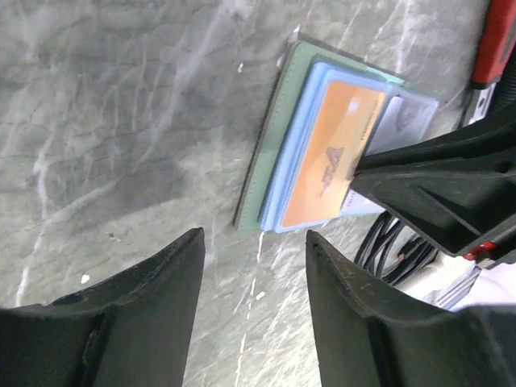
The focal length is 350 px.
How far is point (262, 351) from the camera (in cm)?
29.9
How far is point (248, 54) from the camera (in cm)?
14.9
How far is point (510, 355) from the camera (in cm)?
3.1
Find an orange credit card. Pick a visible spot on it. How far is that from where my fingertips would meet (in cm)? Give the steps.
Where the fingertips would meet: pixel (254, 236), depth ≈ 14.9 cm
Orange credit card: pixel (353, 102), depth ≈ 18.9 cm
Forward = object depth − fingertip depth = 18.9 − 14.9 = 4.0 cm
Right of the fingertips ≈ 5.2 cm
Down from the fingertips ≈ -6.8 cm
Distance = √(forward² + right² + down²) = √(4.0² + 5.2² + (-6.8)²) = 9.4 cm
